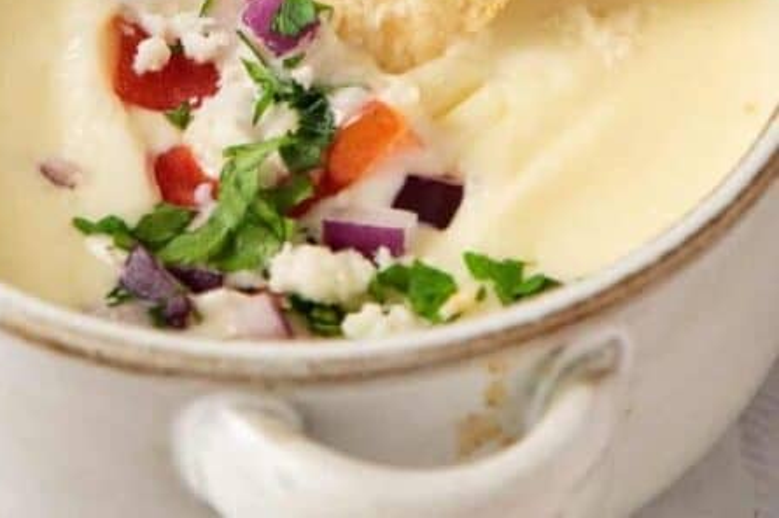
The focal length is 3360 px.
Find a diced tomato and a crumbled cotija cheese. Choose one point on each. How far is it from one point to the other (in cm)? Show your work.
Diced tomato: at (158, 81), depth ≈ 38.9 cm
Crumbled cotija cheese: at (321, 273), depth ≈ 35.9 cm
Gap in the image plane ≈ 2.7 cm
Depth gap = 38.9 - 35.9 = 3.0 cm
Straight-line distance = sqrt(gap in the image plane^2 + depth gap^2) = sqrt(2.7^2 + 3.0^2) = 4.0 cm
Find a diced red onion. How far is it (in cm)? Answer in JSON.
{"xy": [370, 230], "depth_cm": 36.9}
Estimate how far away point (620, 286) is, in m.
0.335
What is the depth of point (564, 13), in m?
0.397
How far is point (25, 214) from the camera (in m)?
0.373
